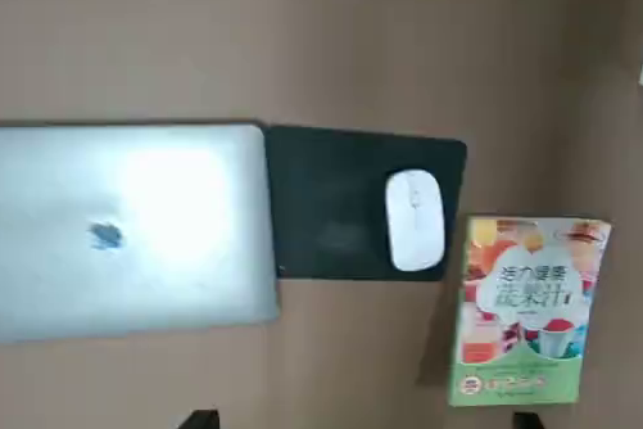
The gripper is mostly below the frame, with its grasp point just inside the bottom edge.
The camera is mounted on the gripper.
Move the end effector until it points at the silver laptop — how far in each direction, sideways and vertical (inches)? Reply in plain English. Getting the TCP in line with the silver laptop takes 10.3 inches to the left and 1.4 inches up.
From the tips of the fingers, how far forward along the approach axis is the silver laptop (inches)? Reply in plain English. In the pointing direction, the distance still to close between the jaws and the silver laptop is 12.7 inches.
